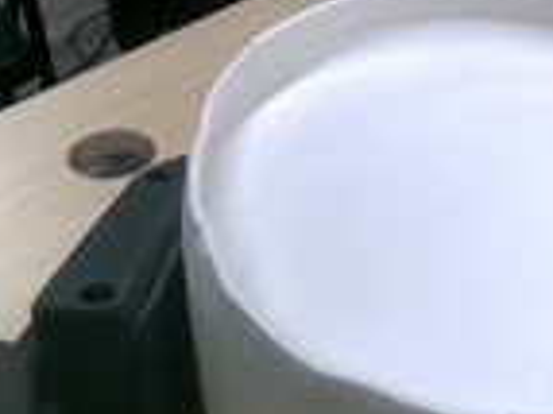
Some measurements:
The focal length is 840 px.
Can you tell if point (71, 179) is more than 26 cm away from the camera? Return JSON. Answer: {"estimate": true}
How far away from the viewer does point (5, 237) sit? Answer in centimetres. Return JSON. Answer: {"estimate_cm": 44.7}
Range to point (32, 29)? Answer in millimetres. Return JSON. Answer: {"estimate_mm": 1146}
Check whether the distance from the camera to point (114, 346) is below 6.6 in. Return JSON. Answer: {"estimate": true}
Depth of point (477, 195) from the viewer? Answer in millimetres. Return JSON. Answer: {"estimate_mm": 76}
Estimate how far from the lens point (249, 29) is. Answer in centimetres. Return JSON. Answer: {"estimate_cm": 62.1}
